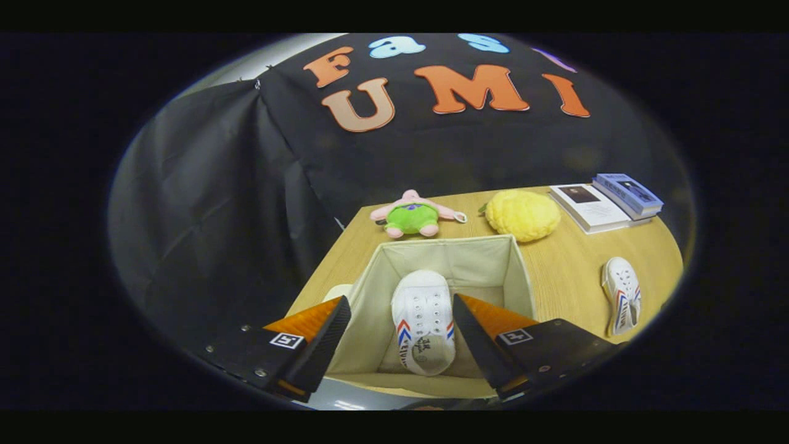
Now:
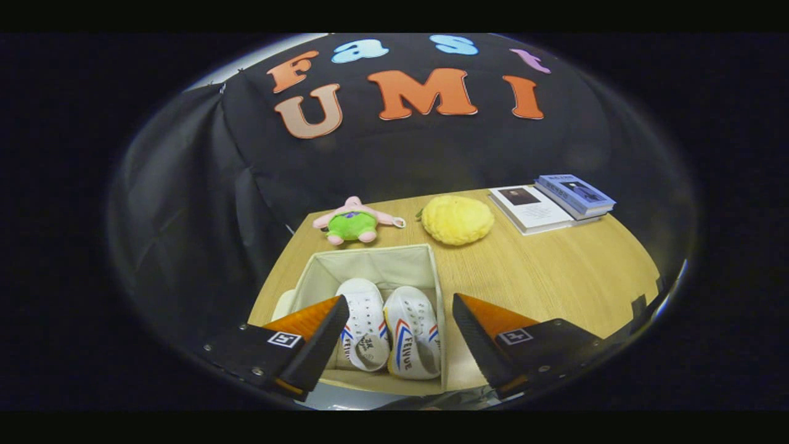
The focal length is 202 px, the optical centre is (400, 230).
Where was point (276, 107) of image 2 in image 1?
[323, 101]
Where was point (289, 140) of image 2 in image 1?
[340, 133]
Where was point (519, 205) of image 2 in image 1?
[581, 202]
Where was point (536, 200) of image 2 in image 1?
[596, 198]
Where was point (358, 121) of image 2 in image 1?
[411, 115]
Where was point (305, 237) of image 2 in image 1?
[358, 230]
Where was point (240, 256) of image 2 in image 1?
[284, 250]
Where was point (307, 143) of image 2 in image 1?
[359, 137]
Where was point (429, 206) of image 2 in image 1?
[495, 200]
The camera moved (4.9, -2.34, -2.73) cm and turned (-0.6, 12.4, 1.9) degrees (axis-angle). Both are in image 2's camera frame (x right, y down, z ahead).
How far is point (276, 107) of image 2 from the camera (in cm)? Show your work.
In image 1: (323, 101)
Lens distortion: too large to triangulate
Depth by eye: about 53.0 cm
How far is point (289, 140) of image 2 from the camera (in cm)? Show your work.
In image 1: (340, 133)
Lens distortion: too large to triangulate
Depth by eye: about 64.7 cm
